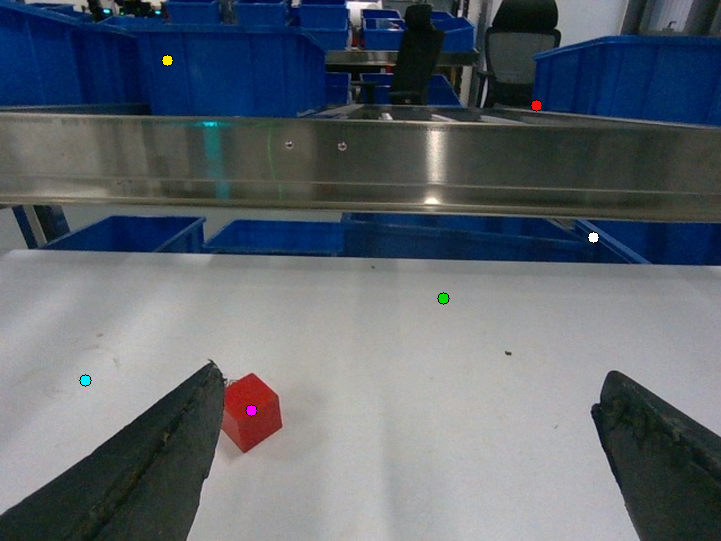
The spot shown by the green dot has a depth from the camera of 51.6 centimetres.
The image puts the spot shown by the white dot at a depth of 88.0 centimetres.
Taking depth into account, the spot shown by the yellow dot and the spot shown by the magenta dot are 87.9 centimetres apart.
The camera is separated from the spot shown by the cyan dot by 39.0 centimetres.
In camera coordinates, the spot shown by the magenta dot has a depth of 31.9 centimetres.
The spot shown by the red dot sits 130.7 centimetres from the camera.
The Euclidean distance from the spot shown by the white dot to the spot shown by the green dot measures 51.7 centimetres.
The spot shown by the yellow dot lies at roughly 92.0 centimetres from the camera.
